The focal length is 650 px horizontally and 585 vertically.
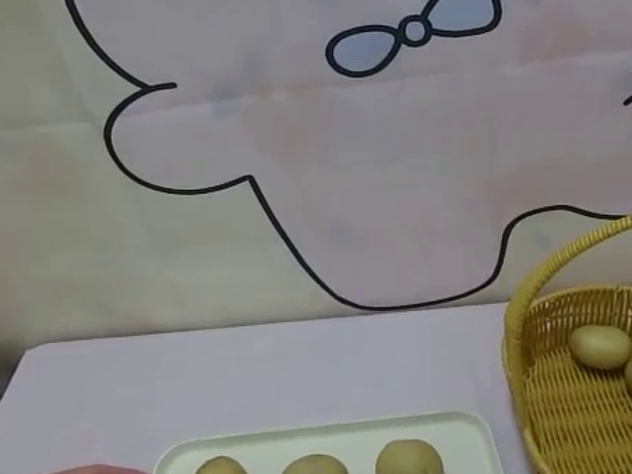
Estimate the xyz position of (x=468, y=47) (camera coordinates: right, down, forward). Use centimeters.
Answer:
(13.6, -18.8, 56.0)

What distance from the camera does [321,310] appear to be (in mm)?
750

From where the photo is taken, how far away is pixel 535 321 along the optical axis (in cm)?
63.0

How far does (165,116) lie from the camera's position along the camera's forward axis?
62.1cm

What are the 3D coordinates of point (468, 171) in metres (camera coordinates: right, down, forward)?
(0.151, -0.071, 0.627)

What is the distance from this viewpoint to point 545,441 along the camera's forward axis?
57.8 cm

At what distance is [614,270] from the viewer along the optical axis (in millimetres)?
705

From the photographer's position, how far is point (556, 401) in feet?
1.996

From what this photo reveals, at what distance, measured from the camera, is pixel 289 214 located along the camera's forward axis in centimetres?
67.9

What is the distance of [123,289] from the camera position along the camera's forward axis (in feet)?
2.427

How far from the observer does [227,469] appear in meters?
0.565
